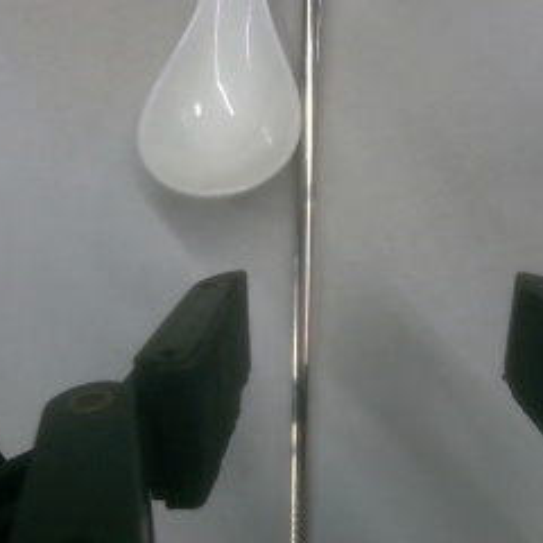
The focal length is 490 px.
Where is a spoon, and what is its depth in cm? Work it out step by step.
Position in the image: (220, 125)
Edges: (148, 98), (297, 98)
Size in pixels = 297 − 148 = 149 px
Actual size ≈ 4.1 cm
Distance from the camera = focal length × actual size / size in pixels = 490 × 4.1 / 149 = 13.5 cm
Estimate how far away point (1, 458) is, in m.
0.132
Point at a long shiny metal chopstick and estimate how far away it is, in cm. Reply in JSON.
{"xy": [306, 288], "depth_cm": 14.2}
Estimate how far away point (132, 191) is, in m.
0.144
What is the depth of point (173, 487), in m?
0.071
